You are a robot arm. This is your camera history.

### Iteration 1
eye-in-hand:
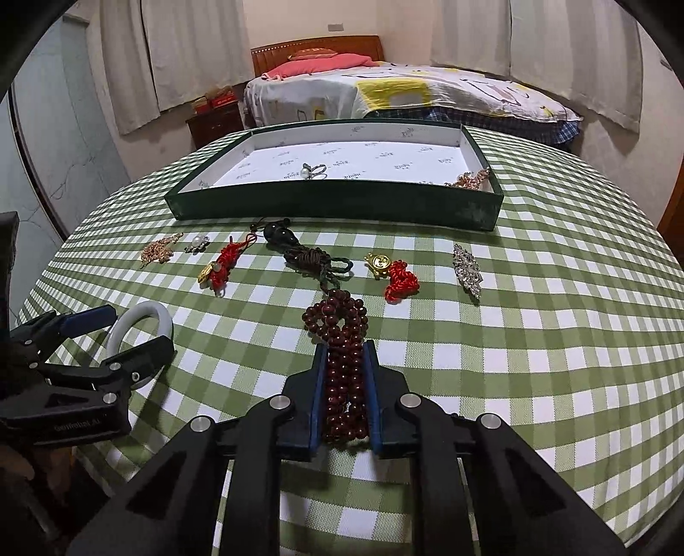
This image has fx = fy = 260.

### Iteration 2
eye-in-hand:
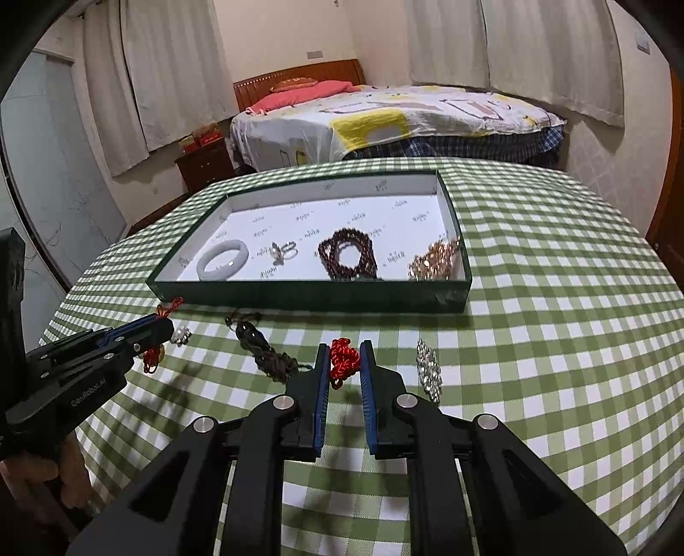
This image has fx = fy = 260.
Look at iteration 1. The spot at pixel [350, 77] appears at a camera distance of 63.0 centimetres.
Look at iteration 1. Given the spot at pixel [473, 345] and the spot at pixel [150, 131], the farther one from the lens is the spot at pixel [150, 131].
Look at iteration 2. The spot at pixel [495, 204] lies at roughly 29.3 centimetres from the camera.
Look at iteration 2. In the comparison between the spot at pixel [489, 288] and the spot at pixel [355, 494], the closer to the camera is the spot at pixel [355, 494].
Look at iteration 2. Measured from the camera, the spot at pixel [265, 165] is 125.1 centimetres away.
